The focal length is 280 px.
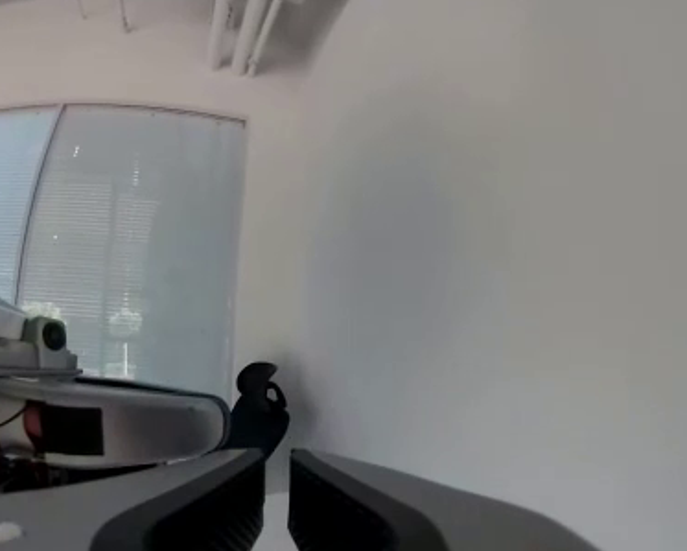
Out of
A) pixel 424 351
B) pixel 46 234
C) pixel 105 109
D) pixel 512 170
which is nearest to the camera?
pixel 512 170

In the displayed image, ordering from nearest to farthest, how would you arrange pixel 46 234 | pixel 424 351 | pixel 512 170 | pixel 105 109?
1. pixel 512 170
2. pixel 424 351
3. pixel 46 234
4. pixel 105 109

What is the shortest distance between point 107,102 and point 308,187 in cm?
124.2

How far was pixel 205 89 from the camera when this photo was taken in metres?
1.372

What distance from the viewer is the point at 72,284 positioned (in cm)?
91.5

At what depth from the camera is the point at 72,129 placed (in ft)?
3.232

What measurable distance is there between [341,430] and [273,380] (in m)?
0.619

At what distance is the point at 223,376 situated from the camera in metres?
1.209

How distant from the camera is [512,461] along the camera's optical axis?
0.393m

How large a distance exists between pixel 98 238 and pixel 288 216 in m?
0.978

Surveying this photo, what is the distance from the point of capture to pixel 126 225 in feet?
3.554

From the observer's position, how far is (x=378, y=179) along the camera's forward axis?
2.794ft

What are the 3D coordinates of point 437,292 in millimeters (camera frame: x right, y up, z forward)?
(207, -33, 619)

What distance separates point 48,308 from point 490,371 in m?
1.657

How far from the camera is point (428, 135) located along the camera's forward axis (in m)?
0.677

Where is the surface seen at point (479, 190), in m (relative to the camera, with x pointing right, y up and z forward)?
(0.270, 0.168, 0.545)

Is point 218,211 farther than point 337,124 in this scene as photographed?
Yes

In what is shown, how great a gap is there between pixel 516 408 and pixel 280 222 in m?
1.312

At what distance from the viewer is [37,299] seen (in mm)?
813

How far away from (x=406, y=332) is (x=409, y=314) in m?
0.046

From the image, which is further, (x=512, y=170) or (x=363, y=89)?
(x=363, y=89)

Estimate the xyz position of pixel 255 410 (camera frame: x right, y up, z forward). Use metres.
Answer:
(-0.335, -0.531, 0.975)

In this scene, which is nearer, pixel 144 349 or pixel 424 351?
pixel 424 351
